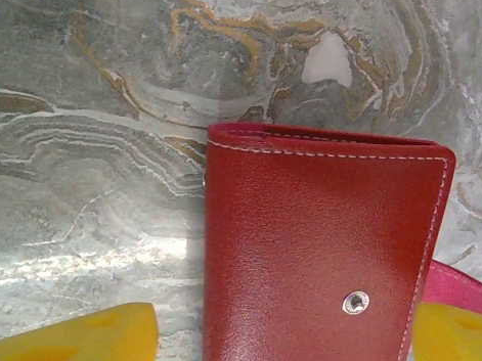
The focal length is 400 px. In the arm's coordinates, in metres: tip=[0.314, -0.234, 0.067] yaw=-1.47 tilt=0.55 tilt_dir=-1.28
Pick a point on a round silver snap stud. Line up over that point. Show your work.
Round silver snap stud: at (357, 301)
Going straight down, the gripper lands at: (230, 262)
Offset right in the image ≈ 0.038 m
Offset up in the image ≈ -0.020 m
Image right, in the arm's axes = (cos(yaw), sin(yaw)) = (cos(-1.47), sin(-1.47)) = (0.101, -0.995)
Image up, in the arm's axes = (-sin(yaw), cos(yaw)) = (0.995, 0.101)
Move = offset right * image right + offset up * image up = 0.038 * (0.101, -0.995) + (-0.020) * (0.995, 0.101) = (-0.016, -0.040) m
Target = tip + move = (0.314, -0.234) + (-0.016, -0.040) = (0.298, -0.274) m
Distance to move = sqrt((-0.016)^2 + (-0.040)^2) = 0.043 m
Lined up before moving (within 0.02 m)? 0.043 >= 0.02, so no
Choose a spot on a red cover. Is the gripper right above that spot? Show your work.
Red cover: at (320, 215)
Going straight down, the gripper lands at: (230, 262)
Offset right in the image ≈ 0.024 m
Offset up in the image ≈ 0.014 m
Image right, in the arm's axes = (cos(yaw), sin(yaw)) = (cos(-1.47), sin(-1.47)) = (0.101, -0.995)
Image up, in the arm's axes = (-sin(yaw), cos(yaw)) = (0.995, 0.101)
Move = offset right * image right + offset up * image up = 0.024 * (0.101, -0.995) + 0.014 * (0.995, 0.101) = (0.016, -0.022) m
Target = tip + move = (0.314, -0.234) + (0.016, -0.022) = (0.330, -0.256) m
Distance to move = sqrt(0.016^2 + (-0.022)^2) = 0.027 m
Lined up (within 0.02 m)? 0.027 >= 0.02, so no
